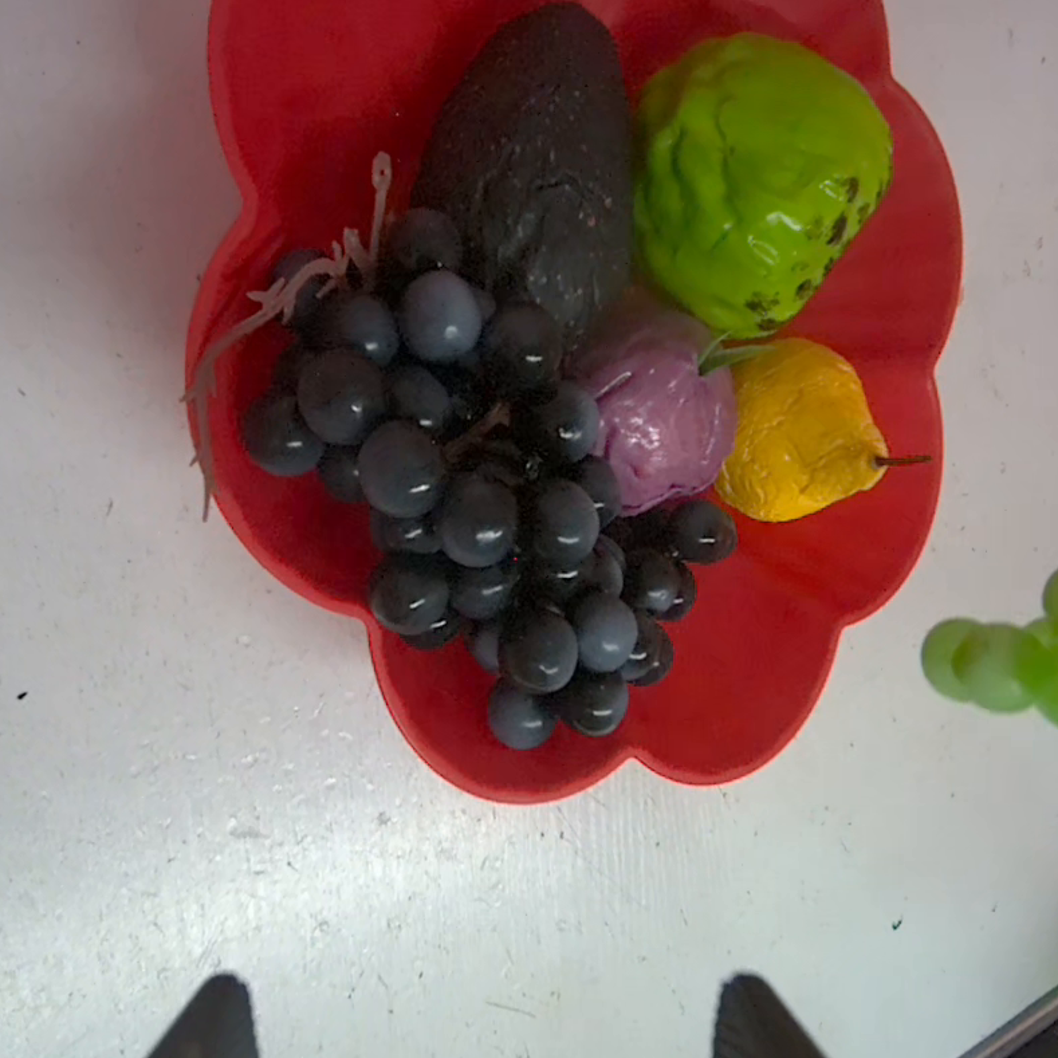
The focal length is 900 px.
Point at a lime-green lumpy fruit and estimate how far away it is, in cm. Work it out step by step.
Position in the image: (760, 179)
Edge pixels: (641, 101), (846, 250)
Size in the image = sqrt((846 - 641)^2 + (250 - 101)^2) = 253 px
Actual size ≈ 6.8 cm
Depth = focal length * actual size / size in the image = 900 * 6.8 / 253 = 24.2 cm
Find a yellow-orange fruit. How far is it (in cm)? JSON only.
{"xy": [798, 431], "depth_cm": 26.4}
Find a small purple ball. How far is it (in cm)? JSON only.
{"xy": [664, 413], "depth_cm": 23.9}
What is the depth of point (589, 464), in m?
0.21
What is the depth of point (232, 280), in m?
0.19
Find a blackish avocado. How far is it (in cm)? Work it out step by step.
Position in the image: (533, 165)
Edge pixels: (453, 90), (633, 217)
Size in the image = sqrt((633 - 453)^2 + (217 - 90)^2) = 220 px
Actual size ≈ 5.3 cm
Depth = focal length * actual size / size in the image = 900 * 5.3 / 220 = 21.7 cm
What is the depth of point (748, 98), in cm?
23.6
